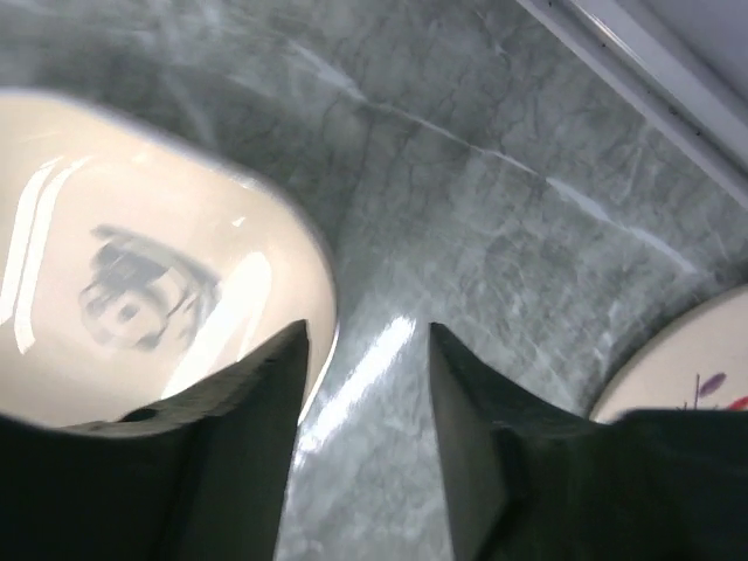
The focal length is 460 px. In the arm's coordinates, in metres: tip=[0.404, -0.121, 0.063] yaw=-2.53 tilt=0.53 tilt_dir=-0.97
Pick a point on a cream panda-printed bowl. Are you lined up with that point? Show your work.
Cream panda-printed bowl: pixel (157, 260)
Spot straight below the gripper: (371, 282)
Gap right in the image ≈ -0.084 m
Gap up in the image ≈ 0.014 m
Image right, in the arm's axes = (cos(yaw), sin(yaw)) = (cos(-2.53), sin(-2.53)) = (-0.819, -0.574)
Image up, in the arm's axes = (-sin(yaw), cos(yaw)) = (0.574, -0.819)
Move = gap right · image right + gap up · image up = -0.084 · (-0.819, -0.574) + 0.014 · (0.574, -0.819) = (0.077, 0.037) m
New position = tip + move = (0.404, -0.121) + (0.077, 0.037) = (0.481, -0.084) m
Distance to move = √(0.077² + 0.037²) = 0.085 m
Lined up (within 0.02 m)? 0.085 ≥ 0.02, so no
